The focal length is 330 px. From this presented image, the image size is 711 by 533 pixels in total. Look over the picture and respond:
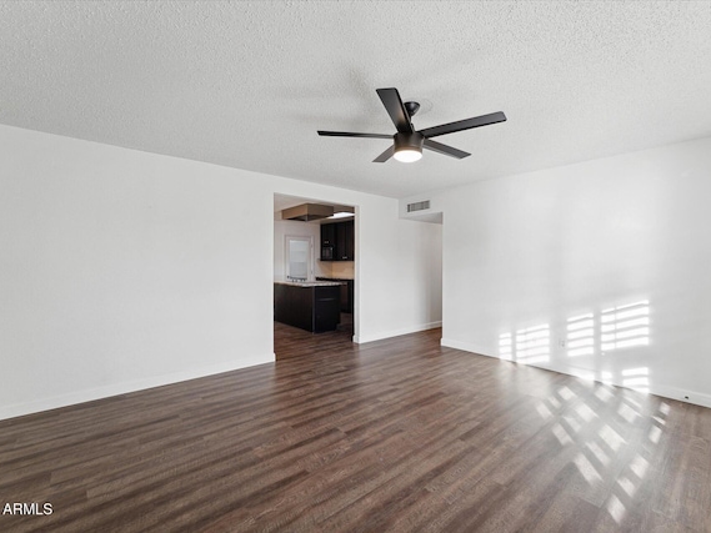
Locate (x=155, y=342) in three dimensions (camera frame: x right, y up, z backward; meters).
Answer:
(-2.21, -0.84, -3.66)

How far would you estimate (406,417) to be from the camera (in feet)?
9.31

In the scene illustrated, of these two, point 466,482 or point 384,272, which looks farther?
point 384,272

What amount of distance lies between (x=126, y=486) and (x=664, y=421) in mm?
4090

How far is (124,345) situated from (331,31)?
140 inches

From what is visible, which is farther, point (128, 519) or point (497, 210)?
point (497, 210)

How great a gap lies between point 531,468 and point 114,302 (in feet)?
13.1

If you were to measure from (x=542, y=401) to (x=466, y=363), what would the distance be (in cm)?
127

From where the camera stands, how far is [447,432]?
101 inches

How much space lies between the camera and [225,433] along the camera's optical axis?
2.61 meters

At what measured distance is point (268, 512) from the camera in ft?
5.81

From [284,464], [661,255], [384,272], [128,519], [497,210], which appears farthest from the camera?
[384,272]

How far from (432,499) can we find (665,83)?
3102 millimetres

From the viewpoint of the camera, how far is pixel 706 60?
6.29 feet

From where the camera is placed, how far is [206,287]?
4025 millimetres

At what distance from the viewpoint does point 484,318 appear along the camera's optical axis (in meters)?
4.84

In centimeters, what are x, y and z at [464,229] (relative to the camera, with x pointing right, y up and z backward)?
(172, 59, -507)

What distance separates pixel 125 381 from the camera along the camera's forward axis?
347cm

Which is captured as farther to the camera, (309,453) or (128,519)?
(309,453)

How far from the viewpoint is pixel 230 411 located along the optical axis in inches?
119

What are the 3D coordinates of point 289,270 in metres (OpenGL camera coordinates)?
(-1.79, -0.10, -8.92)

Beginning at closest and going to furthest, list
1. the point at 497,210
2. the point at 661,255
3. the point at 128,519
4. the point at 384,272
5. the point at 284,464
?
the point at 128,519, the point at 284,464, the point at 661,255, the point at 497,210, the point at 384,272

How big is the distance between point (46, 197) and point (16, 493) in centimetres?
245
